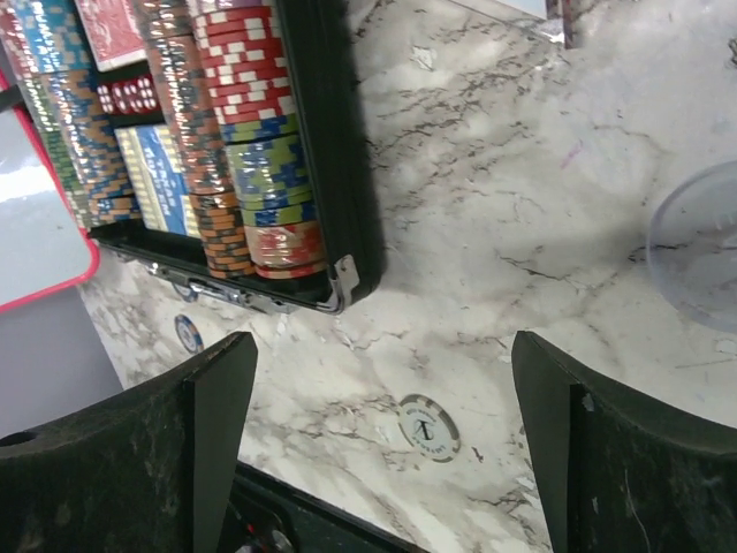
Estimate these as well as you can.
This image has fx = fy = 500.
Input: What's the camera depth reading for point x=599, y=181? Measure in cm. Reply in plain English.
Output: The depth is 15.5 cm.
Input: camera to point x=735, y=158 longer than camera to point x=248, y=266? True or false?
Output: false
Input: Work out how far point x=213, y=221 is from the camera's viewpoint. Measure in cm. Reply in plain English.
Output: Somewhere near 24.2 cm.
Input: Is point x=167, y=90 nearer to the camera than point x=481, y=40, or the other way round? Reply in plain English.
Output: I'd say point x=481, y=40.
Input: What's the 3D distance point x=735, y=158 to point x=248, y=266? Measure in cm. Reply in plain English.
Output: Roughly 20.0 cm in a straight line.
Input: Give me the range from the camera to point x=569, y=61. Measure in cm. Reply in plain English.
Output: Point x=569, y=61 sits about 14.7 cm away.
